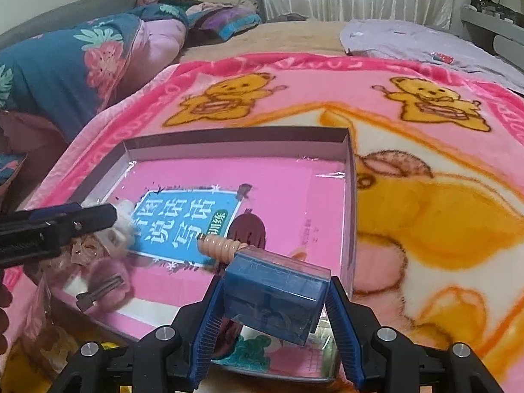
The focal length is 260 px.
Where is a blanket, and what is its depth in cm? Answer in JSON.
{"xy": [488, 241], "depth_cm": 17.6}
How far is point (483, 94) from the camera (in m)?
0.382
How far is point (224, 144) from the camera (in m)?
0.293
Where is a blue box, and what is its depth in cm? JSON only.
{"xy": [274, 295], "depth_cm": 10.3}
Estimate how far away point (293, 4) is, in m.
1.897
